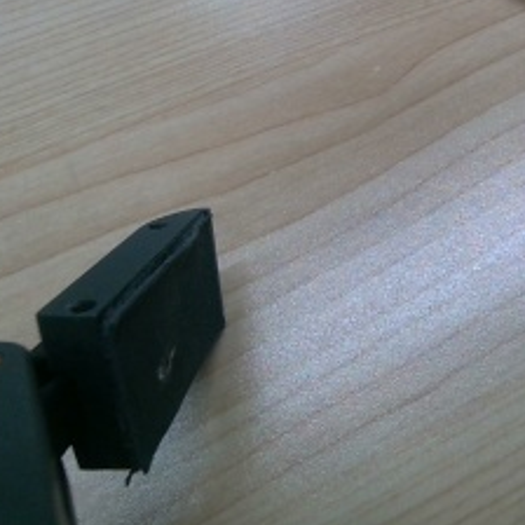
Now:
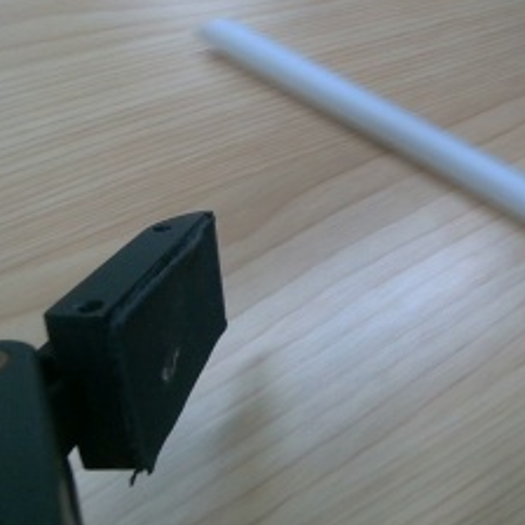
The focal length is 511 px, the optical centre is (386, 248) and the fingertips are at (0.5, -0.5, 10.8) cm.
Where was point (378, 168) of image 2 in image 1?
out of view
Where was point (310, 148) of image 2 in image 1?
[446, 3]
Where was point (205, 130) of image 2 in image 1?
out of view
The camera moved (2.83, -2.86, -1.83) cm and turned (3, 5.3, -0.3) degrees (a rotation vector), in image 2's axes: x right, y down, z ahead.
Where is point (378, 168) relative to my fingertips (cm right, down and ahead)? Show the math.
Same point in image 1: out of view, so can't triangulate
Depth ≈ 16.2 cm
Right of the camera = (x - centre x) · depth / focal length = (378 - 386) · 16.2 / 511 = -0.3 cm
Down from the camera = (y - centre y) · depth / focal length = (168 - 248) · 16.2 / 511 = -2.5 cm
Offset = (right, down, depth) - fingertips = (-0.3, -2.5, 16.2) - (0.5, -0.5, 10.8) = (-0.8, -2.0, 5.4) cm
Between the fingers? no
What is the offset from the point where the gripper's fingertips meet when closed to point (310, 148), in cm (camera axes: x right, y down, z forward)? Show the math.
Same point in image 1: (446, 3)
Lens distortion: small
Without the rotation = (446, 3) rotated by (-3, -5.3, 0.3) degrees = (399, 37)
Parallax in y = 37 - 148 = -111 px
Pixels from centre = 37 - 248 = -211 px
Depth = (focal length · move down - pixels from centre · move ahead) / parallax = (511 · (-2.86) - (-211) · (-1.83)) / (-111) = (-1461.46 - 386.13) / (-111) = -1847.59 / (-111) = 16.6 cm
Right of the camera = (x - centre x) · depth / focal length = (310 - 386) · 16.6 / 511 = -2.5 cm
Down from the camera = (y - centre y) · depth / focal length = (148 - 248) · 16.6 / 511 = -3.2 cm
Offset = (right, down, depth) - fingertips = (-2.5, -3.2, 16.6) - (0.5, -0.5, 10.8) = (-3.0, -2.7, 5.8) cm
Between the fingers? no
